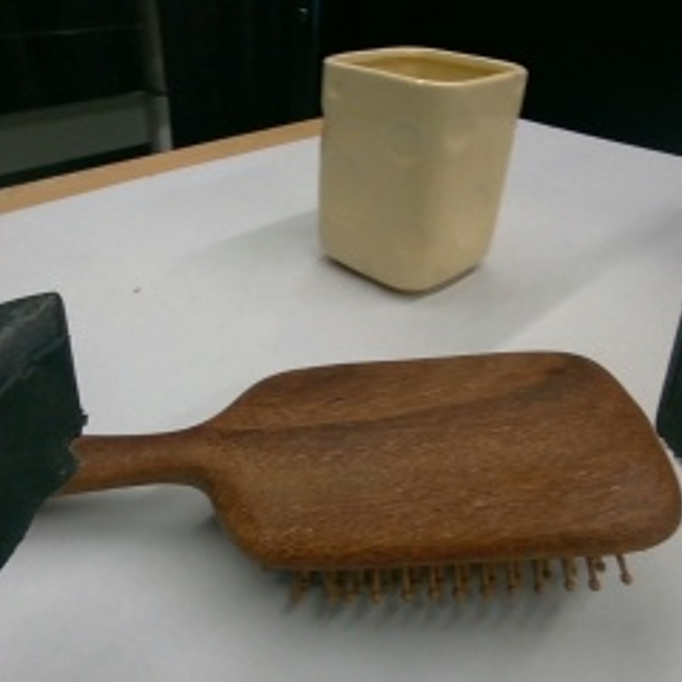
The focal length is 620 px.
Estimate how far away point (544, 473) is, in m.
0.167
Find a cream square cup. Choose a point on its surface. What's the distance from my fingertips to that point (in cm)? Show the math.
Where the fingertips would meet: at (382, 352), depth ~ 11.2 cm
Cream square cup: at (421, 103), depth ~ 27.5 cm
Ahead = object depth - fingertip depth = 27.5 - 11.2 = 16.3 cm
Right of the fingertips ~ 3.2 cm
Down from the fingertips ~ -10.8 cm
Distance = sqrt(ahead**2 + right**2 + down**2) = sqrt(16.3**2 + 3.2**2 + (-10.8)**2) = 19.8 cm
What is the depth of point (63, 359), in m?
0.086
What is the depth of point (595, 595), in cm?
18.9
